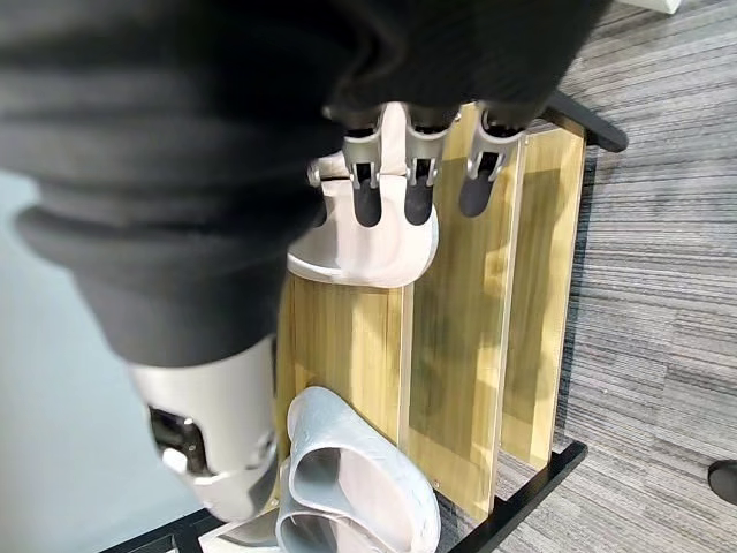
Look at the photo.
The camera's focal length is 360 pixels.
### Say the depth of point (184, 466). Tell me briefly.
The distance between the lens and point (184, 466) is 6.8 cm.

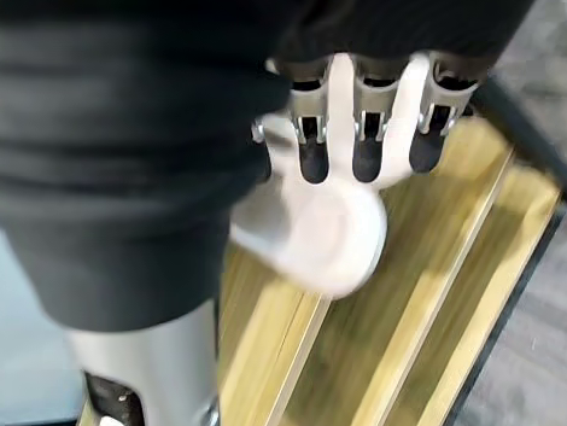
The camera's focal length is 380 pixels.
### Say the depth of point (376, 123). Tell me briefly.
The distance between the lens and point (376, 123) is 15.9 cm.

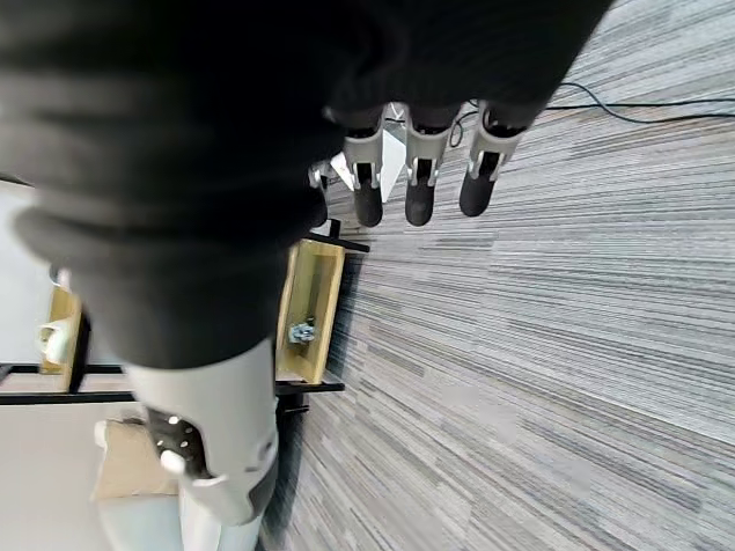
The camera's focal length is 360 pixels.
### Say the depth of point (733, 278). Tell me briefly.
The distance between the lens and point (733, 278) is 51.8 cm.

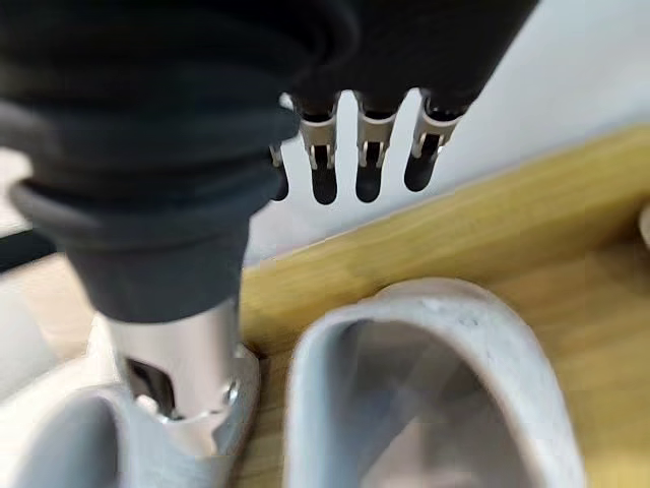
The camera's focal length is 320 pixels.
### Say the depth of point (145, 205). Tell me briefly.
The distance between the lens and point (145, 205) is 4.7 cm.

